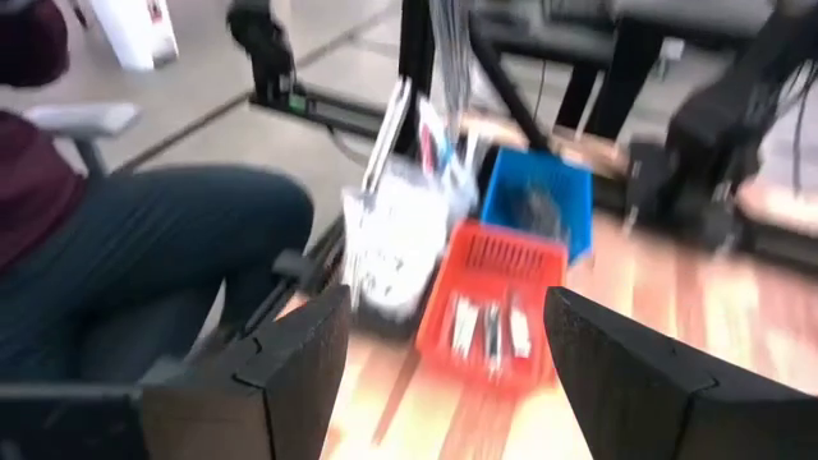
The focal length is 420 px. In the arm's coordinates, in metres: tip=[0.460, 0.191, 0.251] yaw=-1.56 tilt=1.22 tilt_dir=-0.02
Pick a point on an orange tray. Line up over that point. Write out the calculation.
Orange tray: at (501, 262)
Going straight down, the gripper lands: below the image
Gap right in the image ≈ 0.102 m
Gap up in the image ≈ 0.233 m
Image right, in the arm's axes = (cos(yaw), sin(yaw)) = (cos(-1.56), sin(-1.56)) = (0.011, -1.000)
Image up, in the arm's axes = (-sin(yaw), cos(yaw)) = (1.000, 0.011)
Move = gap right * image right + gap up * image up = 0.102 * (0.011, -1.000) + 0.233 * (1.000, 0.011) = (0.234, -0.099) m
Target = tip + move = (0.460, 0.191) + (0.234, -0.099) = (0.694, 0.092) m
Distance to move = sqrt(0.234^2 + (-0.099)^2) = 0.254 m
Lined up to begin with (within 0.02 m)? 0.254 >= 0.02, so no
